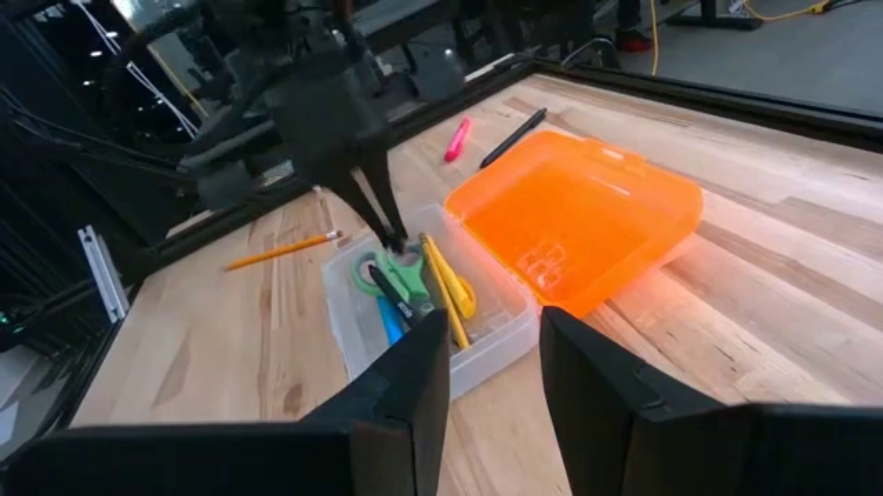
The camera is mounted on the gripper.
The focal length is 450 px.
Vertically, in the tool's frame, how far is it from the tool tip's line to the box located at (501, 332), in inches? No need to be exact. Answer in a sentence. From the hand camera's perspective, the box located at (501, 332) is offset from the gripper centerline by 4 in down.
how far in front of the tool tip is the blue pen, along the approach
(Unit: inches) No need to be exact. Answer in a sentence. The fingertips would draw level with the blue pen after a forward move of 9 in.
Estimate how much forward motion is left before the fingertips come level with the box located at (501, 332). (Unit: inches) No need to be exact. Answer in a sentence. Depth-wise, along the approach, the box located at (501, 332) lies in front of the fingers by 6 in.
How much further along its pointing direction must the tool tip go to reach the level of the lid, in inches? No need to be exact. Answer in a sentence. The approach-axis offset between the TCP and the lid is 11 in.
